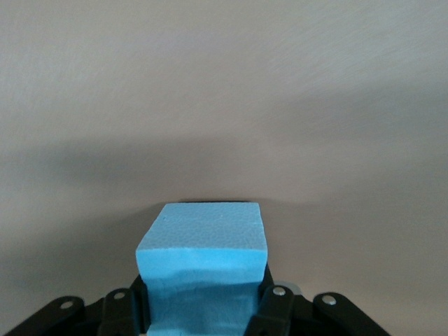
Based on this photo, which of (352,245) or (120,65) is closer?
(120,65)

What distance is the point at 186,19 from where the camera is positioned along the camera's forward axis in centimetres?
15.7

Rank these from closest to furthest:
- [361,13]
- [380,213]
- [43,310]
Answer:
[43,310] → [361,13] → [380,213]

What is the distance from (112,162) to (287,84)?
0.123 meters

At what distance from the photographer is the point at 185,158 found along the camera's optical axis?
17.7 centimetres

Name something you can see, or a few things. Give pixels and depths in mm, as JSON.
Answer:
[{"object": "small light sky-blue matte cube", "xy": [203, 270], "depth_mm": 124}]

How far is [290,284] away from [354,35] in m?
0.167

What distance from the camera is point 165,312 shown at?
0.424 ft

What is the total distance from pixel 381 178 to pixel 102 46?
193 millimetres

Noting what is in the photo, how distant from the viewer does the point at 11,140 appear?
0.180 metres

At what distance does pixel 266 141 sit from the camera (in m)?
0.172

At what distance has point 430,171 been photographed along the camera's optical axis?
0.172 metres

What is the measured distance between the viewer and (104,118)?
0.173 m

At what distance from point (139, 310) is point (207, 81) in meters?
0.127

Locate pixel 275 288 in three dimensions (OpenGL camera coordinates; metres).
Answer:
(0.021, -0.052, -0.116)

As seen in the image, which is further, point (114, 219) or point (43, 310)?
point (114, 219)

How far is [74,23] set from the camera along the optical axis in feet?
0.526

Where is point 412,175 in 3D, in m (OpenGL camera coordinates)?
(0.120, -0.004, -0.173)
